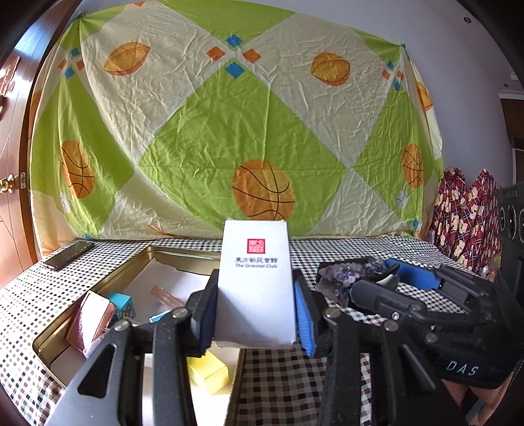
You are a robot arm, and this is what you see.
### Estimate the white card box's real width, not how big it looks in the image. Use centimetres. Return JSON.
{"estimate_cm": 4}

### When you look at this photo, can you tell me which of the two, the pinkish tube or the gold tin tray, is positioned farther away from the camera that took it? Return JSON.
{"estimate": "gold tin tray"}

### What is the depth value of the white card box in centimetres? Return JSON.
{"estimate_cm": 10}

